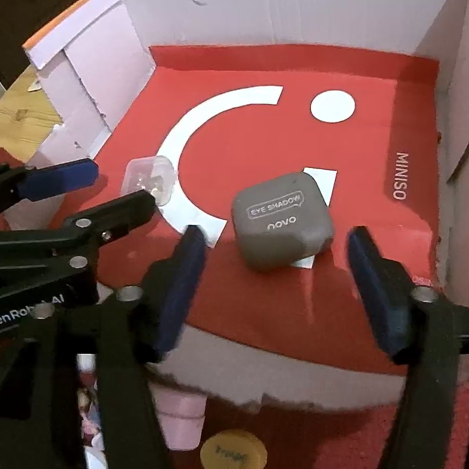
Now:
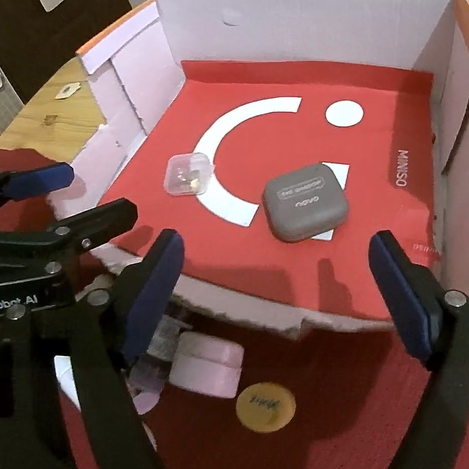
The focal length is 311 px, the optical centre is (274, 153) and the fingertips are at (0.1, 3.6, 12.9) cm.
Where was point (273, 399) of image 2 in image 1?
[239, 452]
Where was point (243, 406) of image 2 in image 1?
[208, 457]
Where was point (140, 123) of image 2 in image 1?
[103, 119]
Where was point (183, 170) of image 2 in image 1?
[144, 176]
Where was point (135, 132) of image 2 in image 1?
[97, 130]
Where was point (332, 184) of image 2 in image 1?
[314, 199]
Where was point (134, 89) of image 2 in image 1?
[93, 82]
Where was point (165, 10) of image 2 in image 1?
out of view
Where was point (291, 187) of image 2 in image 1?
[264, 204]
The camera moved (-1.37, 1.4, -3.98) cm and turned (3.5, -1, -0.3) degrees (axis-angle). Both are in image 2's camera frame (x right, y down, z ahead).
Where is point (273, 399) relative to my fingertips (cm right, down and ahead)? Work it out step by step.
In image 1: (239, 452)
Lens distortion: too large to triangulate
Depth by eye ≈ 12.1 cm
Right of the camera ≈ -0.1 cm
Down from the camera ≈ 12.5 cm
From the fingertips = (right, down, depth) − fingertips = (-0.1, 12.5, 12.1) − (0.1, 3.6, 12.9) = (-0.2, 8.9, -0.8) cm
If I closed now, would that point be between the fingertips? no
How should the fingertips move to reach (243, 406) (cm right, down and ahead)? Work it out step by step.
In image 1: (208, 457)
Lens distortion: too large to triangulate
Depth by eye ≈ 11.9 cm
Right of the camera ≈ -1.6 cm
Down from the camera ≈ 12.9 cm
From the fingertips = (right, down, depth) − fingertips = (-1.6, 12.9, 11.9) − (0.1, 3.6, 12.9) = (-1.7, 9.3, -1.0) cm
If I closed now, would that point be between the fingertips? no
